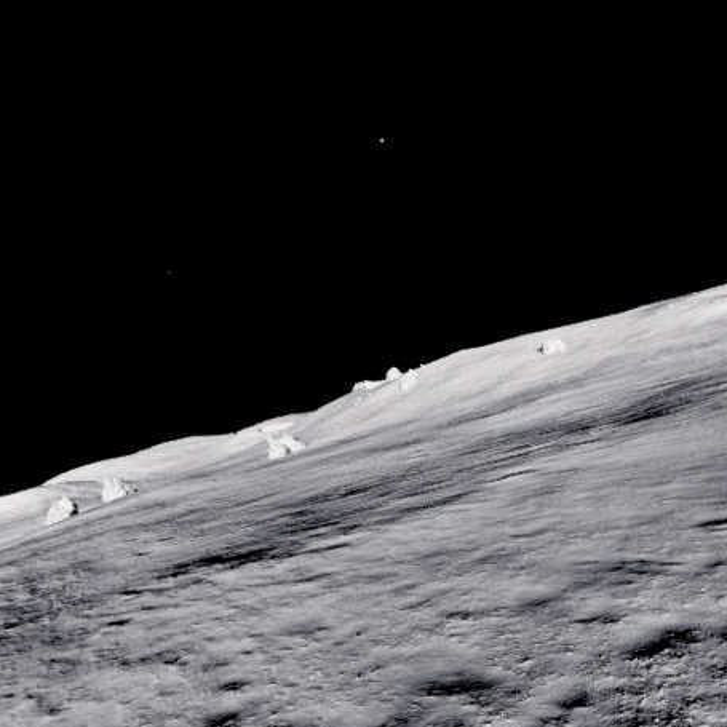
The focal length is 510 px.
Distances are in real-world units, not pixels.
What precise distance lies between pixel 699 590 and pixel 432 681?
161 inches

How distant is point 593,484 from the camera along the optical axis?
49.2ft

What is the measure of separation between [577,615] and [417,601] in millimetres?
3027

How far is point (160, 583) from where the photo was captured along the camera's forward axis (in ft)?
54.0

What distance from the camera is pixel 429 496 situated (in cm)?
1977

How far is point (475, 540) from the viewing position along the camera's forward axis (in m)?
12.5

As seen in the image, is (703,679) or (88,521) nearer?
(703,679)

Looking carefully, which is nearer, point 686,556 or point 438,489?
point 686,556

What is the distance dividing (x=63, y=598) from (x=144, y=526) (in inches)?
780

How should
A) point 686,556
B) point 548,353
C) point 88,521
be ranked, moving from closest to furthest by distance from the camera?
point 686,556 < point 88,521 < point 548,353

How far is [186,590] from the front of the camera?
14.7m

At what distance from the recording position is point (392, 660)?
292 inches

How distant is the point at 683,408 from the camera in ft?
81.7

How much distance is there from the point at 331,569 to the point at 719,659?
9.05 meters

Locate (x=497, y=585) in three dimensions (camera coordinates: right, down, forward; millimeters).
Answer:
(2464, 4201, 9354)

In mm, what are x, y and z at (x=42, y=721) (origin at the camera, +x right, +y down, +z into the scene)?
(-5758, 6445, 8005)

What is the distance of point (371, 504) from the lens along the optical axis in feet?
70.0

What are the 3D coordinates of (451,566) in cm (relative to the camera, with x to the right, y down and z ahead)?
(190, 455, 1103)

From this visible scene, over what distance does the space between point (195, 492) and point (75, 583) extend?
34.4 meters

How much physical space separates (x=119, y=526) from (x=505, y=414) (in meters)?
35.0

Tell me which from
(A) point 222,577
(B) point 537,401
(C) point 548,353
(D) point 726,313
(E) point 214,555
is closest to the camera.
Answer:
(A) point 222,577

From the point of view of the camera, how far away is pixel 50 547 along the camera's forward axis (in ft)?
126

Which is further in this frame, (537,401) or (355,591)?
(537,401)
